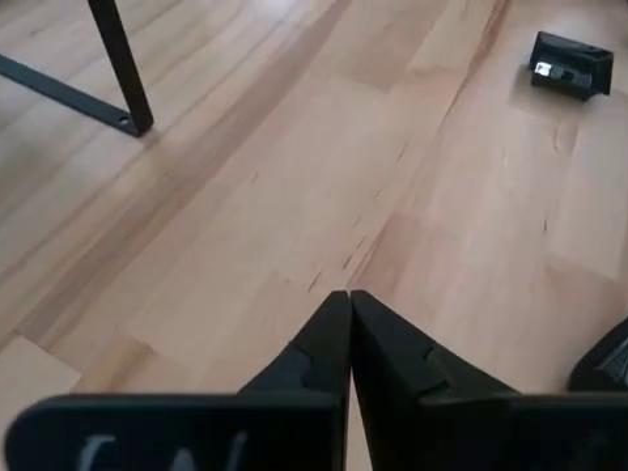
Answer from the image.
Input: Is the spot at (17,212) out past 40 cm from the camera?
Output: no
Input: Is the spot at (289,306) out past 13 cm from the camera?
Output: yes
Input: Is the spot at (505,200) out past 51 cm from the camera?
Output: no
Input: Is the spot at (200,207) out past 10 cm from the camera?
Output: yes
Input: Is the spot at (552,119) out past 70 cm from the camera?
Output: no
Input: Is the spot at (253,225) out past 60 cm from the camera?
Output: no
